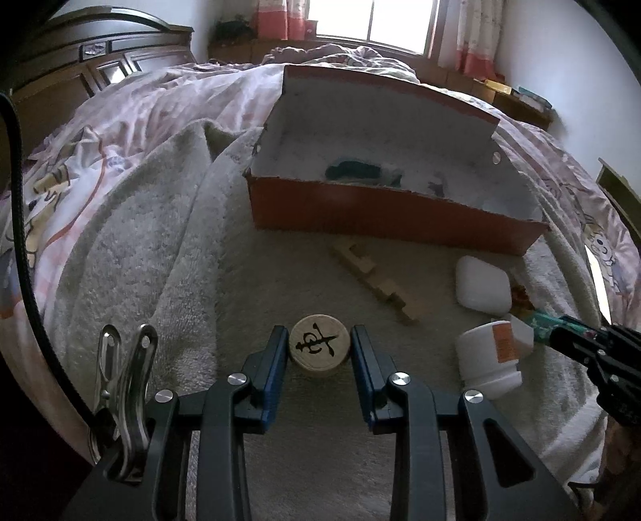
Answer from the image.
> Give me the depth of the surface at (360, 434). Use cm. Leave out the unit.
12
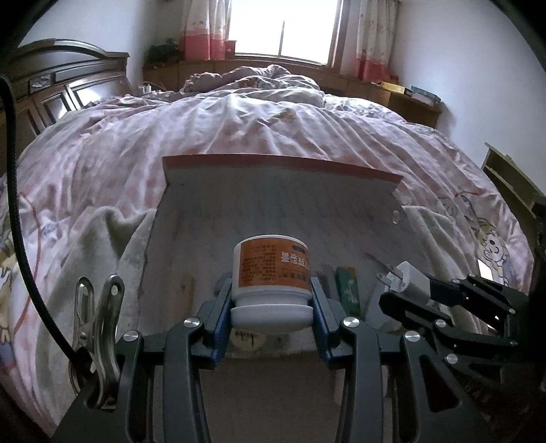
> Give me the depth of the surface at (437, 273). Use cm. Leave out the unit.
25
